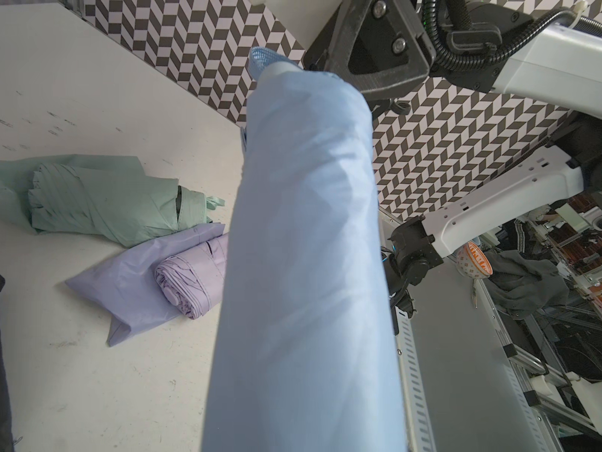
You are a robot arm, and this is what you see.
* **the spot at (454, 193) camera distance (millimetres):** 723
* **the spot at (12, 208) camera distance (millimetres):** 232
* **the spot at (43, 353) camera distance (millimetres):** 202
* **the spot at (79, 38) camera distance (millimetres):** 462
